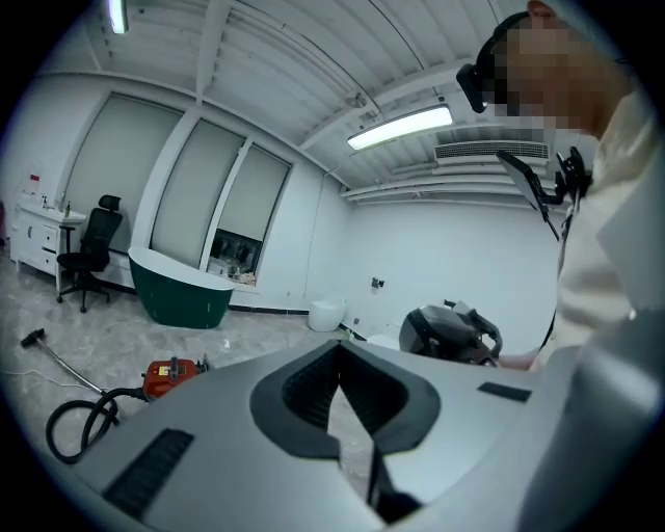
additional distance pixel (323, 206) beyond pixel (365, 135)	141 cm
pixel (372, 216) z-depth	286 cm
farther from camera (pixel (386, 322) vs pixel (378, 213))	pixel (378, 213)
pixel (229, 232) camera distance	208 cm
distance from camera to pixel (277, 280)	255 cm
